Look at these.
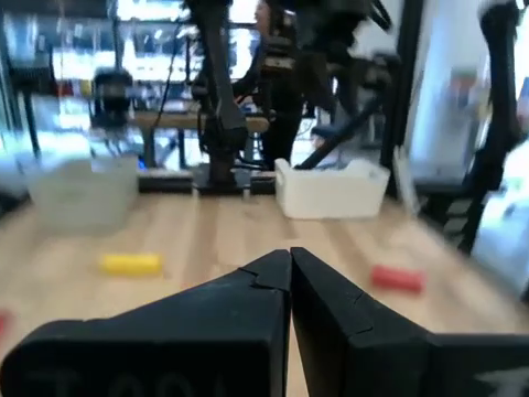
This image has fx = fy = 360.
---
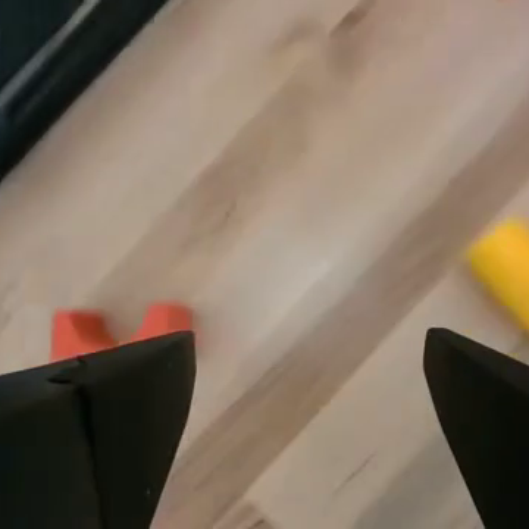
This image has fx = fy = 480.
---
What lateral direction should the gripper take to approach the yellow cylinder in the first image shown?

Left

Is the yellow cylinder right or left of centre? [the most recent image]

Right

